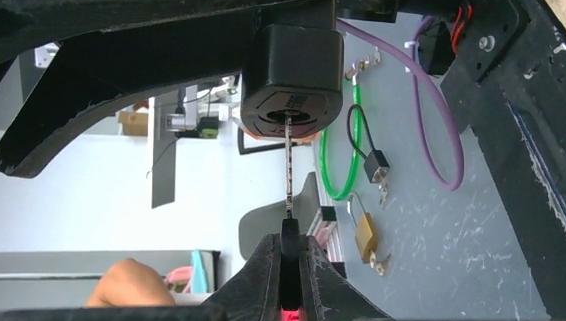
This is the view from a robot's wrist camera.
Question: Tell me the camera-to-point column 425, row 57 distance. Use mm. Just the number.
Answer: 470

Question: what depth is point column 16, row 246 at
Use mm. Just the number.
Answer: 2489

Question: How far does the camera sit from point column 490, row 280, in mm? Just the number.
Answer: 349

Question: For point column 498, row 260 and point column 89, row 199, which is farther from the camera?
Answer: point column 89, row 199

